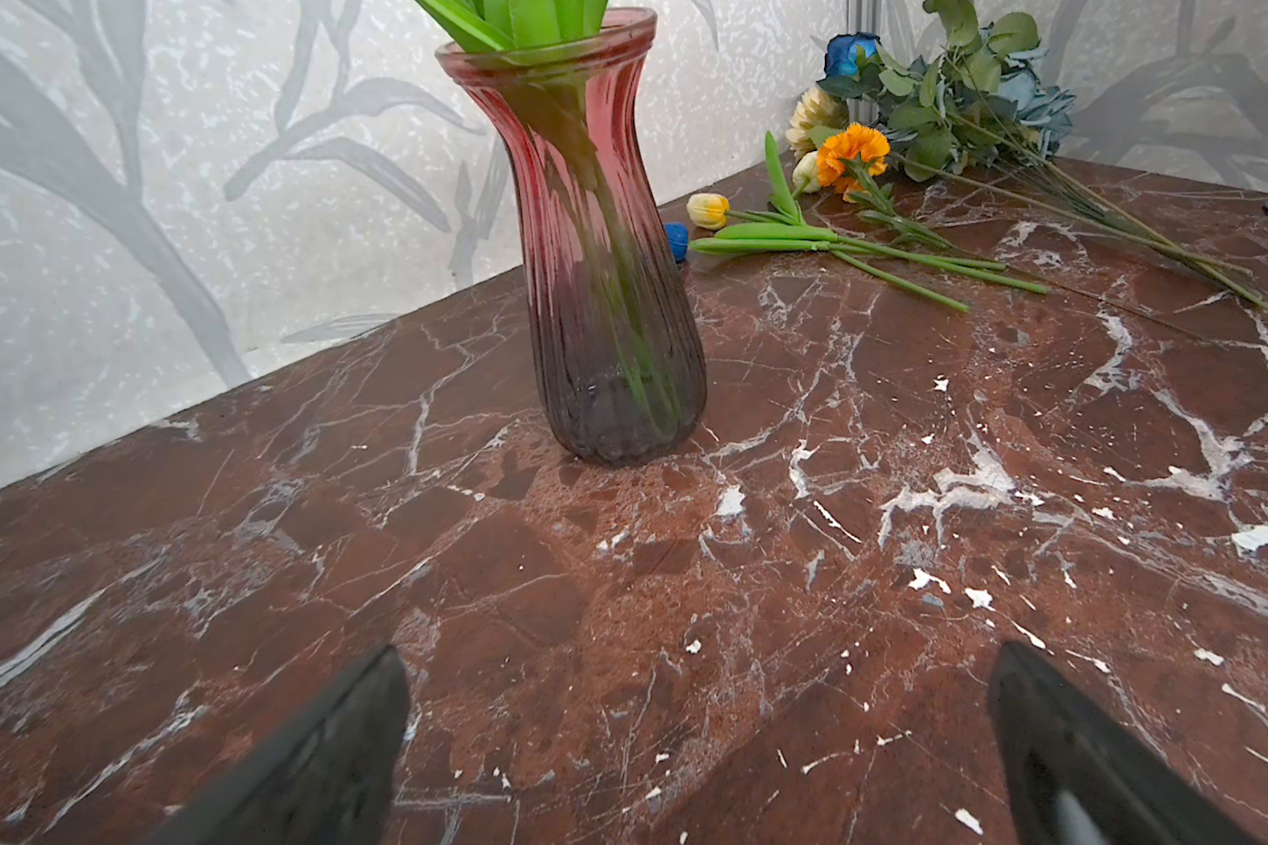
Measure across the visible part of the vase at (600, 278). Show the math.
True size ~ 20.7 cm
Opposite edges: (549, 46), (640, 460)
Size in the image = sqrt((640 - 549)**2 + (460 - 46)**2) = 424 px
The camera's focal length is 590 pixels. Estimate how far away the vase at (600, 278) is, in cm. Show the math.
Distance = focal length * true size / size in the image = 590 * 20.7 / 424 = 28.8 cm
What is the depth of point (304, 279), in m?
0.522
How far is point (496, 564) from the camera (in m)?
0.308
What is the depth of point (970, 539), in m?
0.284
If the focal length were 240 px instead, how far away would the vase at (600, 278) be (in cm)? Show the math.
Distance = focal length * true size / size in the image = 240 * 20.7 / 424 = 11.7 cm
